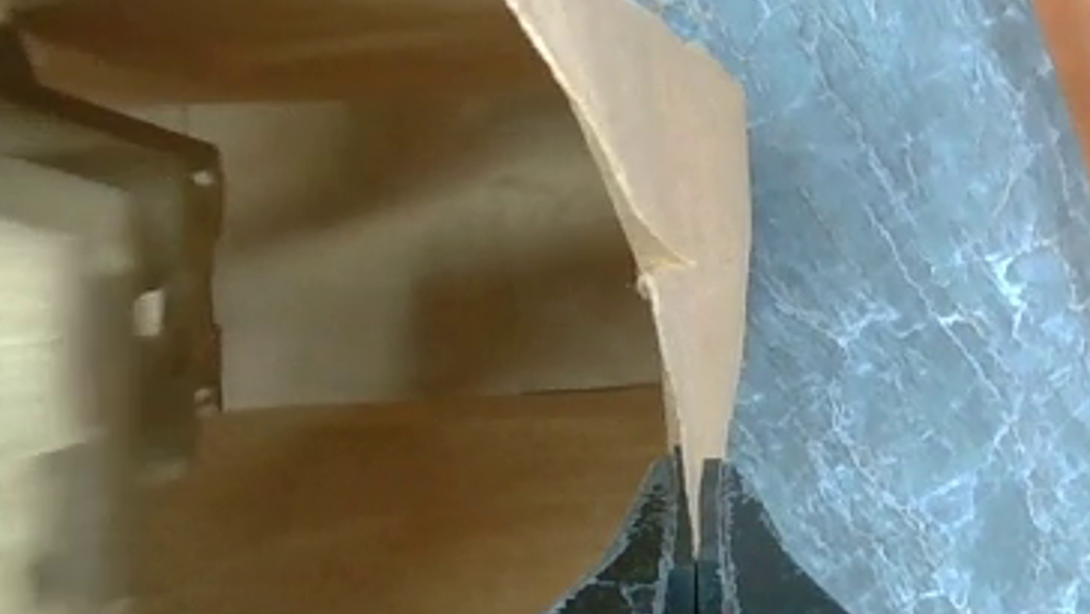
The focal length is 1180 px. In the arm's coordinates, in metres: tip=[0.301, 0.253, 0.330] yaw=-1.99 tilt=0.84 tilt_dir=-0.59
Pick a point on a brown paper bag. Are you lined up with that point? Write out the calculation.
Brown paper bag: pixel (486, 235)
Spot straight below the gripper: (567, 355)
Error right in the image: about -0.027 m
Error up in the image: about 0.043 m
Image right, in the arm's axes = (cos(yaw), sin(yaw)) = (cos(-1.99), sin(-1.99)) = (-0.407, -0.913)
Image up, in the arm's axes = (-sin(yaw), cos(yaw)) = (0.913, -0.407)
Move = error right * image right + error up * image up = -0.027 * (-0.407, -0.913) + 0.043 * (0.913, -0.407) = (0.050, 0.007) m
New position = tip + move = (0.301, 0.253) + (0.050, 0.007) = (0.351, 0.260) m
Length of the move = sqrt(0.050^2 + 0.007^2) = 0.050 m
Lined up (within 0.02 m)? 0.050 >= 0.02, so no
